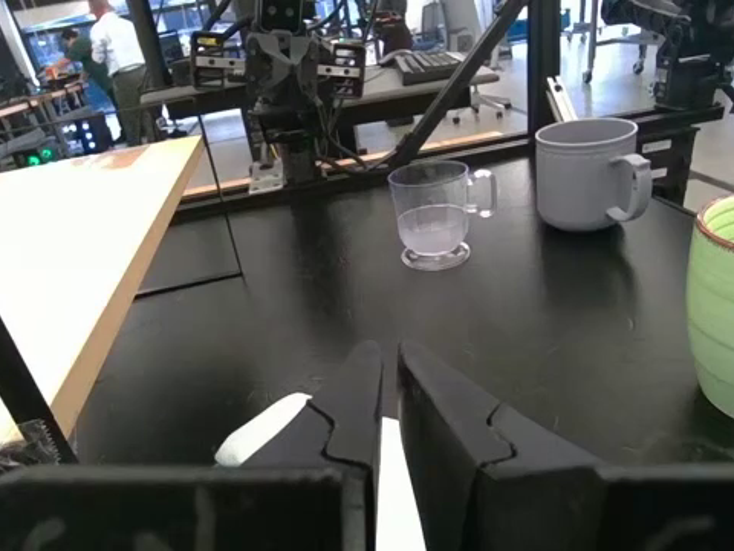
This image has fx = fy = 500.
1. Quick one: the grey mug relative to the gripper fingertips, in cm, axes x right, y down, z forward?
[20.6, -11.5, 32.5]
